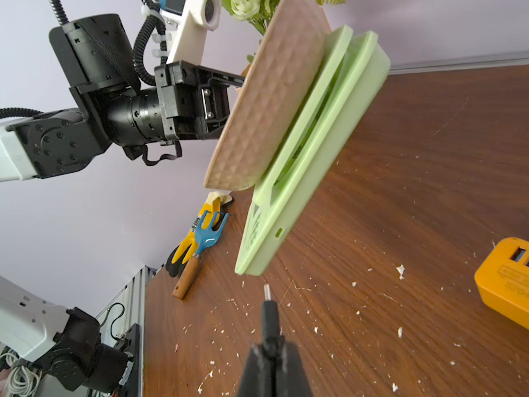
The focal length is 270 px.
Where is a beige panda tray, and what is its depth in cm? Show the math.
Location: (285, 66)
Endpoints: (245, 79), (300, 104)
Span in the image = √((300 − 245)² + (104 − 79)²) = 60 px
Real span ≈ 3.5 cm
Distance = focal length × real span / span in the image = 270 × 3.5 / 60 = 15.8 cm
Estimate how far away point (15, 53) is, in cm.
51.2
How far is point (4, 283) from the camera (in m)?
0.394
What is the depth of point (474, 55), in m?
0.430
